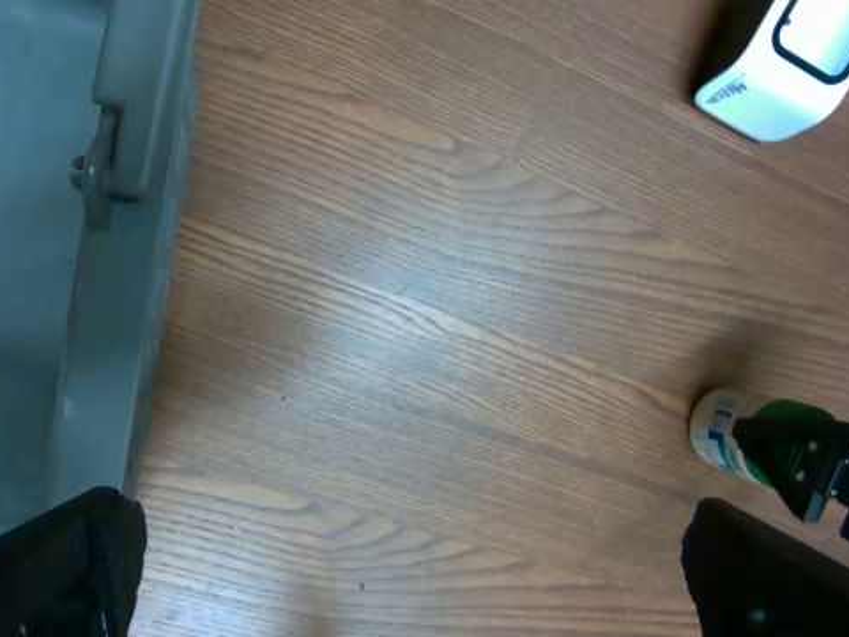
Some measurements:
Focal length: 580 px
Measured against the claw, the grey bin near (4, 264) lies left.
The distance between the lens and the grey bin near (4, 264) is 359 mm.
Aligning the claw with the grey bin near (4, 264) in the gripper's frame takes 255 mm to the left and 54 mm down.
